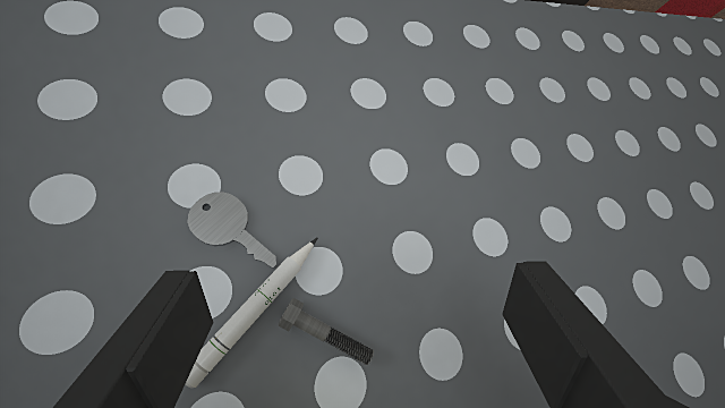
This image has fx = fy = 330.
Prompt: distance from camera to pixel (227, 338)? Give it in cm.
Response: 14.4

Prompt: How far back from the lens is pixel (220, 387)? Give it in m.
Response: 0.145

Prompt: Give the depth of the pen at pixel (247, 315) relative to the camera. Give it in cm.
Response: 14.9

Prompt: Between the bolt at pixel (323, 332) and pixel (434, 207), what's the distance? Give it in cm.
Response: 10.1

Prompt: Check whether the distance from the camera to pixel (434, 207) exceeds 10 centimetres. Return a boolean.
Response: True

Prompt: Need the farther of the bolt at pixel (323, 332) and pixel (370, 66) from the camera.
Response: pixel (370, 66)

